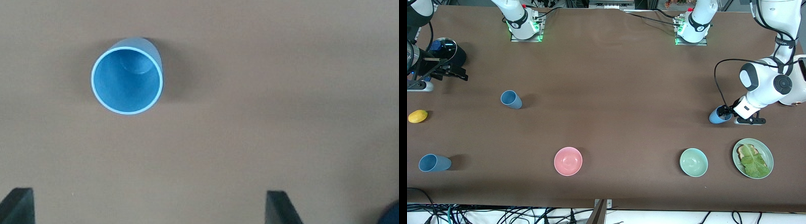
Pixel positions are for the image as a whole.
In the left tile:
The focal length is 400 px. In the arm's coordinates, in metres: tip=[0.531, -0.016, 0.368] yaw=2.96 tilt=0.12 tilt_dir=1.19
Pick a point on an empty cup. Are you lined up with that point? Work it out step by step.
Empty cup: at (127, 76)
Going straight down, the gripper lands at: (175, 36)
Offset right in the image ≈ -0.063 m
Offset up in the image ≈ -0.049 m
Image right, in the arm's axes = (cos(yaw), sin(yaw)) = (cos(2.96), sin(2.96)) = (-0.984, 0.181)
Image up, in the arm's axes = (-sin(yaw), cos(yaw)) = (-0.181, -0.984)
Move = offset right × image right + offset up × image up = -0.063 × (-0.984, 0.181) + (-0.049) × (-0.181, -0.984) = (0.071, 0.037) m
Goal = tip + move = (0.531, -0.016) + (0.071, 0.037) = (0.602, 0.021) m
Distance to move = √(0.071² + 0.037²) = 0.080 m
Lined up (within 0.02 m)? 0.080 ≥ 0.02, so no
